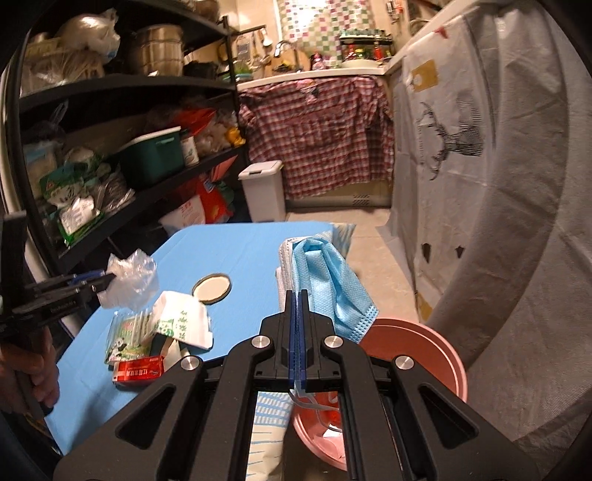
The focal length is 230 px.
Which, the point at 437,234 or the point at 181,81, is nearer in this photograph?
the point at 437,234

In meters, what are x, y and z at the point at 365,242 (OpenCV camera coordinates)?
(0.327, 0.001, 1.031)

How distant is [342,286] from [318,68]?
1.740 meters

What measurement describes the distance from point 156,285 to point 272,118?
1155 mm

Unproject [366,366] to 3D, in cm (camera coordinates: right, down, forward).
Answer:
(2.3, 4.1, 6.4)

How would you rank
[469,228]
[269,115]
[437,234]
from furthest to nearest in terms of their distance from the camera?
[269,115], [437,234], [469,228]

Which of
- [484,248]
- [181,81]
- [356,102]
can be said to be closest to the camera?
[484,248]

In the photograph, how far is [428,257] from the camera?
1.775 ft

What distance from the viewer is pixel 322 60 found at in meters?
1.294

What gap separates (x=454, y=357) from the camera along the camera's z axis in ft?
0.788

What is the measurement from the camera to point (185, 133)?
2.373 ft

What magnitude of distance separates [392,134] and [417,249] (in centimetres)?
70.5

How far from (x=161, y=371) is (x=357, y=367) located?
266 millimetres

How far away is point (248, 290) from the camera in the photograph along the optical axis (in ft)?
1.274

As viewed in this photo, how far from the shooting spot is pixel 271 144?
117.8 centimetres

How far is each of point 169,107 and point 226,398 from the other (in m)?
1.061

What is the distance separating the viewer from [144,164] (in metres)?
0.566

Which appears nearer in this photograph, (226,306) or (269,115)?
(226,306)

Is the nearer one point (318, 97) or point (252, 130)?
point (318, 97)

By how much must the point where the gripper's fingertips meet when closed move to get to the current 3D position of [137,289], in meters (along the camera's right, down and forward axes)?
(-0.154, 0.009, 0.048)

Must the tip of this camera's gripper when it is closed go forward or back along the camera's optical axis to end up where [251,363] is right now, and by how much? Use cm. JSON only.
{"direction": "back", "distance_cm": 6.1}

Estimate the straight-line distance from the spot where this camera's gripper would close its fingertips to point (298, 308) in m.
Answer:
0.023

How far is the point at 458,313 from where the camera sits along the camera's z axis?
291 millimetres

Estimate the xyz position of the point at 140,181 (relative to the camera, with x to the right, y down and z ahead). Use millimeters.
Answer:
(-498, -197, 585)

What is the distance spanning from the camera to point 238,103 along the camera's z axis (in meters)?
1.063

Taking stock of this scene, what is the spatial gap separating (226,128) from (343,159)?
67.4 cm

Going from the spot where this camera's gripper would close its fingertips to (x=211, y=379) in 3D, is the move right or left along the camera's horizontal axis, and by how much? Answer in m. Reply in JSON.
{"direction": "left", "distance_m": 0.030}
